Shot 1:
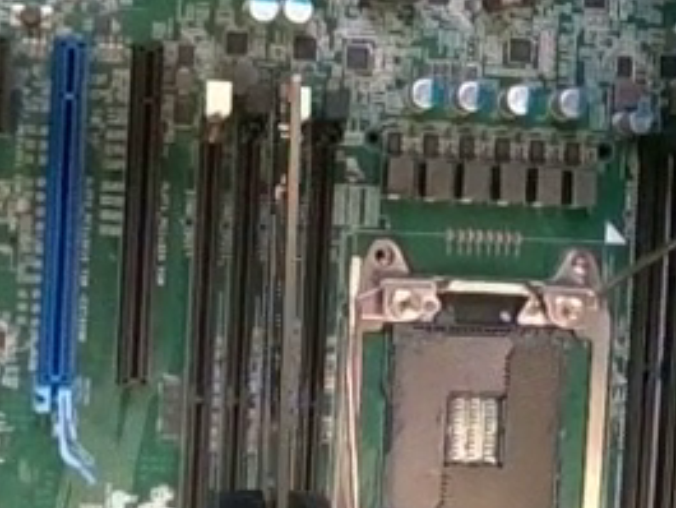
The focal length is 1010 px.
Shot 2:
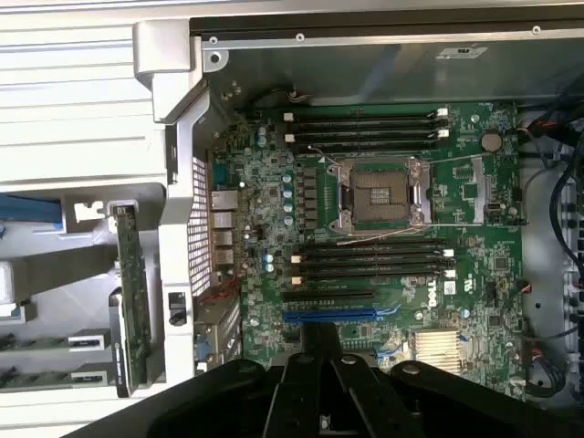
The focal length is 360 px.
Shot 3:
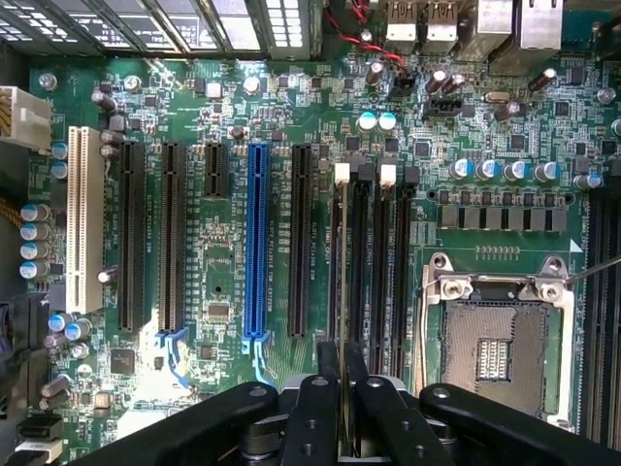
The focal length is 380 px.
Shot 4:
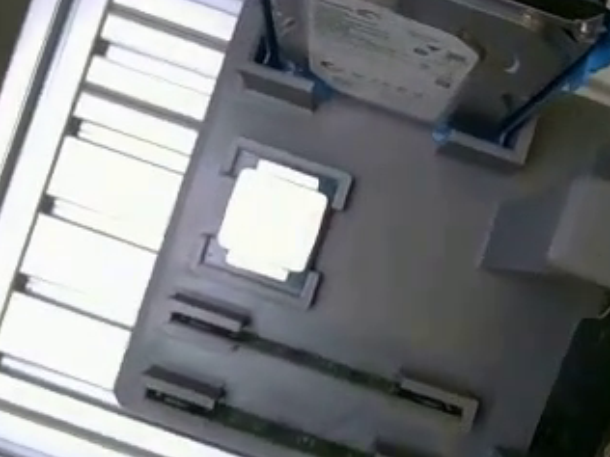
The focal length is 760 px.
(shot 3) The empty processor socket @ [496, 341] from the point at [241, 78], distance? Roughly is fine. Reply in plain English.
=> About 0.18 m.
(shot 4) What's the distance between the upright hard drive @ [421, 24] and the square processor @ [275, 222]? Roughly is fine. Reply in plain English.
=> Roughly 0.13 m in a straight line.
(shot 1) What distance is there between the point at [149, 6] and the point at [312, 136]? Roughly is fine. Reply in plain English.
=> Estimated: 0.06 m.
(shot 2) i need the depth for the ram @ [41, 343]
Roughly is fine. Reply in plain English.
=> The camera is 0.37 m from the ram @ [41, 343].
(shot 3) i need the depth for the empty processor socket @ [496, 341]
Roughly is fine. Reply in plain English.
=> That's 0.18 m.
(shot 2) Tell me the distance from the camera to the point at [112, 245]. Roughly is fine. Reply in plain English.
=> Estimated at 0.37 m.
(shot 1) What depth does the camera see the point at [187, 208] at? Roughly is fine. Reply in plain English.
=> 0.27 m, roughly.
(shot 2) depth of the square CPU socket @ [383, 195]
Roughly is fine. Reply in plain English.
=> I'd say 0.36 m.
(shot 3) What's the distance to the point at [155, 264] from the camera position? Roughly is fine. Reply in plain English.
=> Depth: 0.19 m.
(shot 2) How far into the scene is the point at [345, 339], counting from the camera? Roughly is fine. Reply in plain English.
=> The point at [345, 339] sits about 0.36 m away.
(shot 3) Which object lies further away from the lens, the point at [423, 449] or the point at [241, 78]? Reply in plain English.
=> Probably the point at [241, 78].
